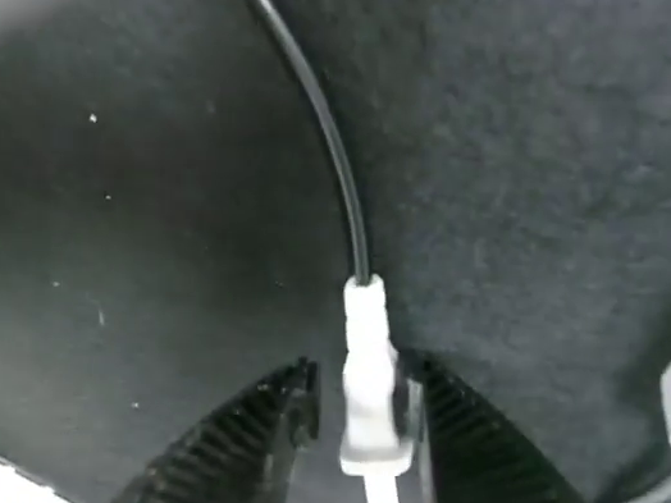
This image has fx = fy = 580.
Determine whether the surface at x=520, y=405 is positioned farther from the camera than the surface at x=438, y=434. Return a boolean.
True
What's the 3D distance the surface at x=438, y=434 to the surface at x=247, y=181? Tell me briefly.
Estimated: 5.8 centimeters.
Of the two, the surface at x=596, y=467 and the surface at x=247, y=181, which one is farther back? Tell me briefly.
My answer is the surface at x=596, y=467.
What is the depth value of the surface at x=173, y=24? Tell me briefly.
Depth: 9.7 centimeters.
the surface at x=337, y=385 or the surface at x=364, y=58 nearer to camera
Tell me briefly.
The surface at x=364, y=58 sits closer.
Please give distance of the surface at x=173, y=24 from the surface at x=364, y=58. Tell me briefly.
Best guess: 3.2 centimeters.
